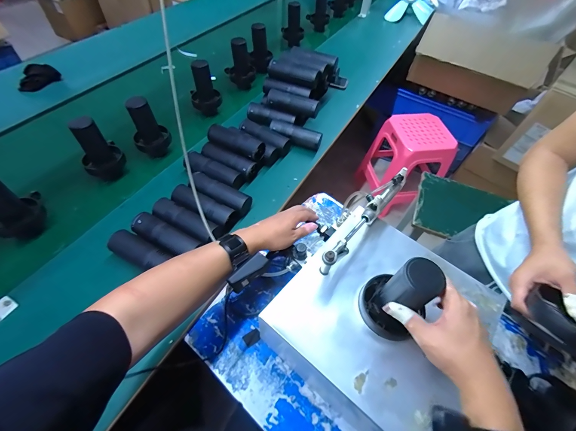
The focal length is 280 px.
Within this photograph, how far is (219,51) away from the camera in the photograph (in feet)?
4.121

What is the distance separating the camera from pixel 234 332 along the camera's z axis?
1.863 feet

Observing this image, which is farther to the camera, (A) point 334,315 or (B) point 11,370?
(A) point 334,315

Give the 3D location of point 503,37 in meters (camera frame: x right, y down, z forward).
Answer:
(0.960, -0.797, 1.248)

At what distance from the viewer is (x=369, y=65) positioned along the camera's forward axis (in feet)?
4.236

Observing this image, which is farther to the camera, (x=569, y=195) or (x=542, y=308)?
(x=569, y=195)

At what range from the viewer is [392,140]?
1.511 meters

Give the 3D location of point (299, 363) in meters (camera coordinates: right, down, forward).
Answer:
(0.022, 0.288, 0.544)

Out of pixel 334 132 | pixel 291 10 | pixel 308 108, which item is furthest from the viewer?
pixel 291 10

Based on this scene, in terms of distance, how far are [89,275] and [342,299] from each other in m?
0.541

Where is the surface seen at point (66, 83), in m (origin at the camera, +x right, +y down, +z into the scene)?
(-0.789, -0.469, 0.996)

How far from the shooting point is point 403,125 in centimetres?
147.0

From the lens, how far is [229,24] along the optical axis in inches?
52.02

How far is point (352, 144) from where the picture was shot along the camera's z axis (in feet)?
6.369

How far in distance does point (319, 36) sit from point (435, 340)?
1.661 meters

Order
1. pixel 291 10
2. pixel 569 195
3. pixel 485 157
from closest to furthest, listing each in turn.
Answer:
1. pixel 569 195
2. pixel 291 10
3. pixel 485 157

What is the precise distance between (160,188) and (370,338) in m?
0.633

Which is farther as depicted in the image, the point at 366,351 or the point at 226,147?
the point at 226,147

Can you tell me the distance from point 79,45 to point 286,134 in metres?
1.019

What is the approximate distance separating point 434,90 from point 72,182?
5.764 feet

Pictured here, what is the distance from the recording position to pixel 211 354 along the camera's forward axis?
0.537 meters

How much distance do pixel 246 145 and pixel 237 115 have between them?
286 millimetres

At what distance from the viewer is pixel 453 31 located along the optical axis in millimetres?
1358
